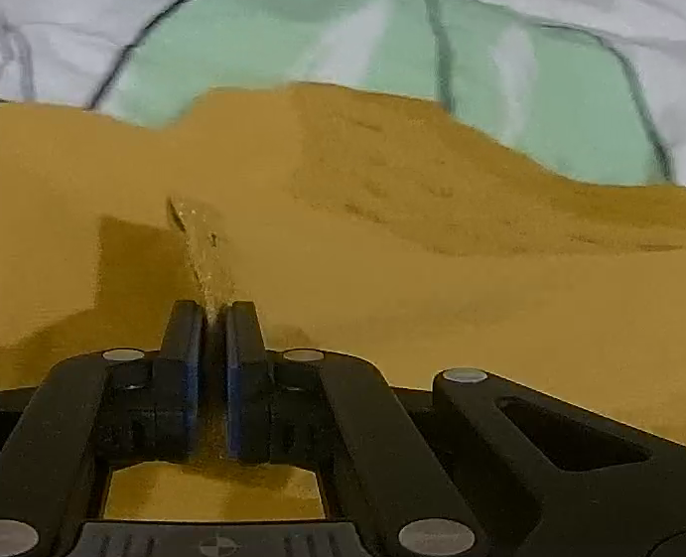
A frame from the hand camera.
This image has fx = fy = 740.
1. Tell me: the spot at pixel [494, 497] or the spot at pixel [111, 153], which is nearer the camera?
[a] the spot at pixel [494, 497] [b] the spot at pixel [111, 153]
[a]
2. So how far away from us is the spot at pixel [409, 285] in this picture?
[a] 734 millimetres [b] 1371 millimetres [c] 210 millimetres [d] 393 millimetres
[c]
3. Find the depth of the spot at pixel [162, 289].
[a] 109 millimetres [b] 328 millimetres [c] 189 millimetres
[c]
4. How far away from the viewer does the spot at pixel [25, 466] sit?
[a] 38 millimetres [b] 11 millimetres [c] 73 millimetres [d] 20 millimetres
[c]
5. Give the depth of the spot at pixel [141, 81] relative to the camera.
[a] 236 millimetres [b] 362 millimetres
[a]
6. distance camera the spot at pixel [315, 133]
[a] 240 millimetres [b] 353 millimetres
[a]
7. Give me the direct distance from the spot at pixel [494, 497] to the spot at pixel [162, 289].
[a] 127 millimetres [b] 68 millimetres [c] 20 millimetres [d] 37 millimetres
[a]
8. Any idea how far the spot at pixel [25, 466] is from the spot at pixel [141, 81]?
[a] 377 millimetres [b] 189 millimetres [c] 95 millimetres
[b]
